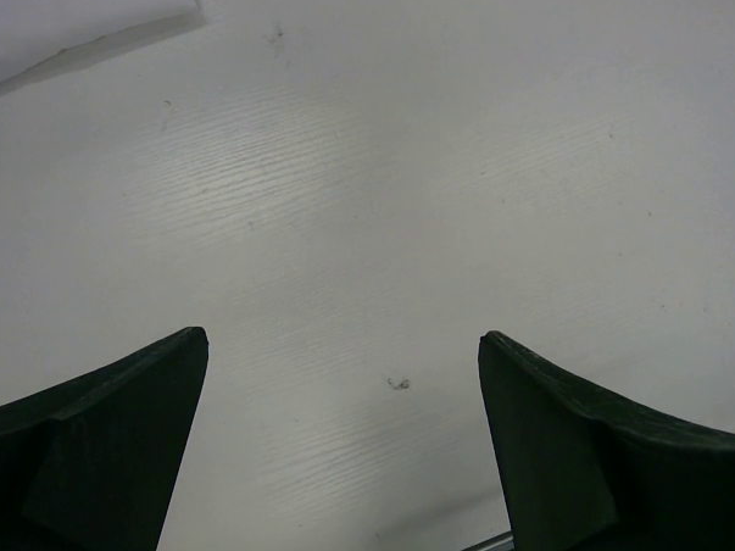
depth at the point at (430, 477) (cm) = 35.7
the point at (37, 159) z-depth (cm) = 33.3
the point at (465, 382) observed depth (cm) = 36.0
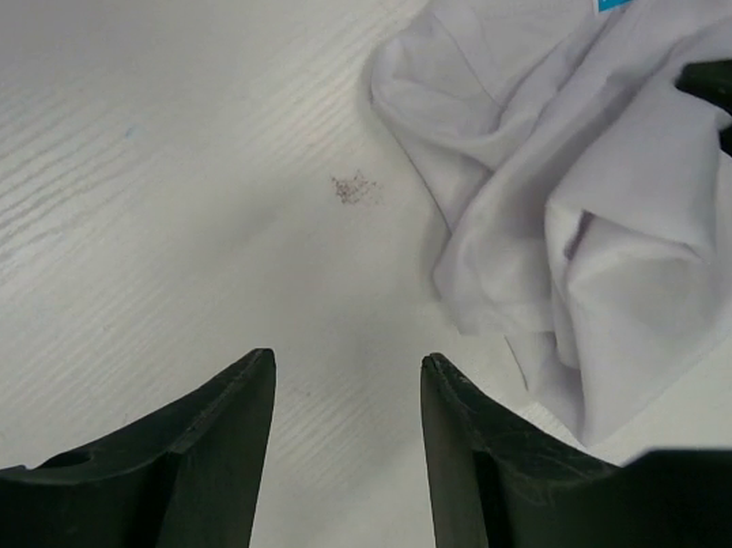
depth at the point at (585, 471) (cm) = 6.6
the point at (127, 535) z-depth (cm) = 5.9
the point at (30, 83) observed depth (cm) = 18.3
